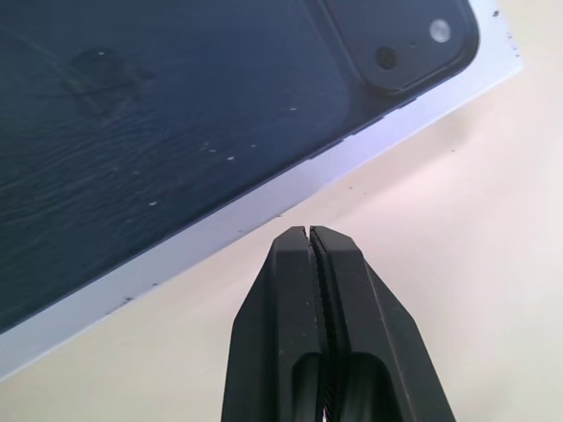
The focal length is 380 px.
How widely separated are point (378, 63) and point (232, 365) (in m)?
0.09

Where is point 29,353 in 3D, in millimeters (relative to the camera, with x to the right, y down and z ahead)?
(-58, 33, 84)

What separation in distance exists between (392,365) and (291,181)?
0.05 m

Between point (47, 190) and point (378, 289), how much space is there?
76 mm

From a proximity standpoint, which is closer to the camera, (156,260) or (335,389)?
(335,389)

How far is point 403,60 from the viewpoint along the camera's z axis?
0.354ft

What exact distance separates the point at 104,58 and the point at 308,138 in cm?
5.3

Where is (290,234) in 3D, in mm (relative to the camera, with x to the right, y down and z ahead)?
(2, 5, 86)

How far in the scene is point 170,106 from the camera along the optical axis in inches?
3.59

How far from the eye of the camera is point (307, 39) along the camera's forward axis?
0.329ft

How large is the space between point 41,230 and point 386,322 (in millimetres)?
76

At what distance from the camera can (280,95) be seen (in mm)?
99

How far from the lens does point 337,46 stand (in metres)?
0.10

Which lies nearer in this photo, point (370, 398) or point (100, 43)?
point (370, 398)

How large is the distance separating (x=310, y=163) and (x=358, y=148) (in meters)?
0.01

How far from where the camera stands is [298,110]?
101 millimetres

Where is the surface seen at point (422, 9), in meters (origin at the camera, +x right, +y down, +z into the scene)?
(0.041, -0.058, 0.109)

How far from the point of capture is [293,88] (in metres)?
0.10

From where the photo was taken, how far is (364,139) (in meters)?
0.10

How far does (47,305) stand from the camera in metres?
0.08
